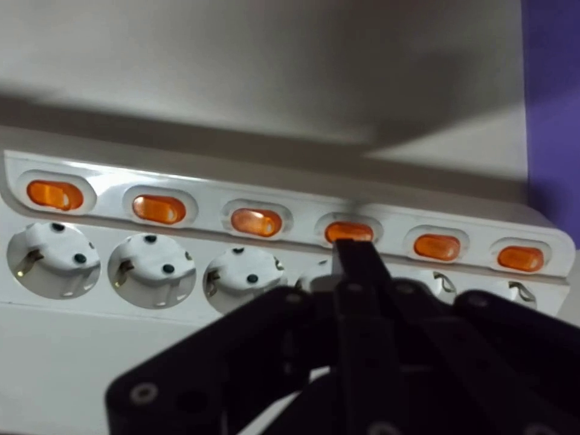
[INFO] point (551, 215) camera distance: 24.7cm
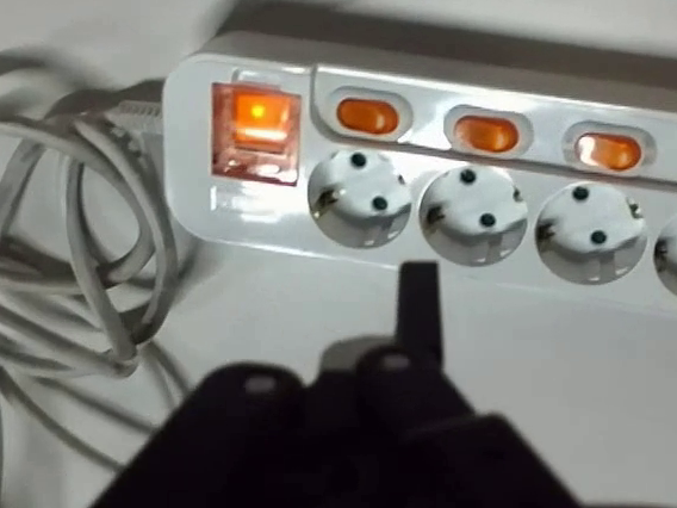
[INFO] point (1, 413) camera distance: 45.6cm
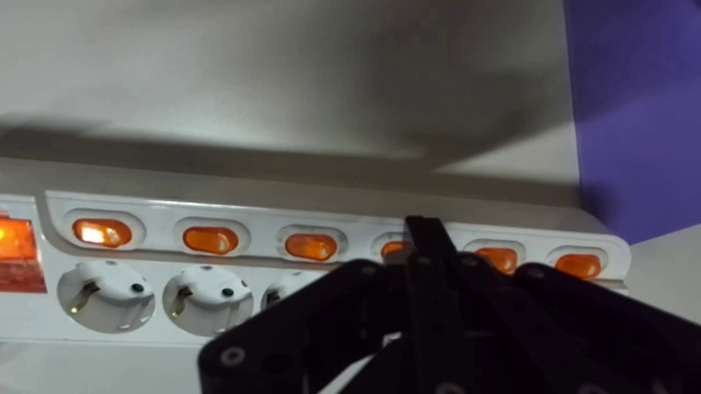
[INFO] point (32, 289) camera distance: 16.8cm
